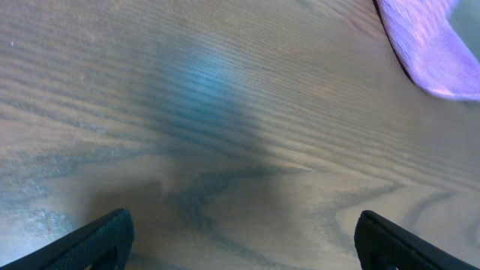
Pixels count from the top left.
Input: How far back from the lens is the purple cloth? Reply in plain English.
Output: It's about 32.2 centimetres away.
